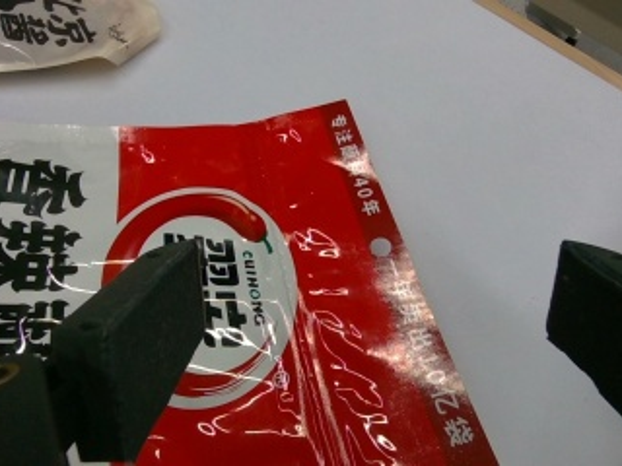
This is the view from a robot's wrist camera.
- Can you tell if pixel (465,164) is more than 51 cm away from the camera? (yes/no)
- No
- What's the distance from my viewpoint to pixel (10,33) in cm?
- 18.5 cm
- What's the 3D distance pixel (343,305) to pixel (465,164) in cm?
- 12.6 cm
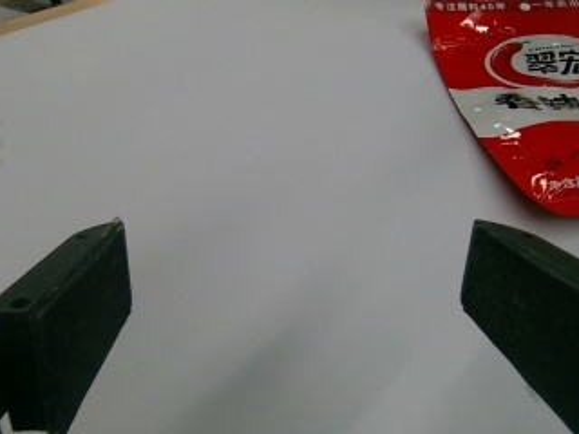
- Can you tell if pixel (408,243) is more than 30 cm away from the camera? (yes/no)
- No
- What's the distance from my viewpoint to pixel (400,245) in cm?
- 19.2 cm
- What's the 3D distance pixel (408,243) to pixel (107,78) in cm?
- 24.5 cm
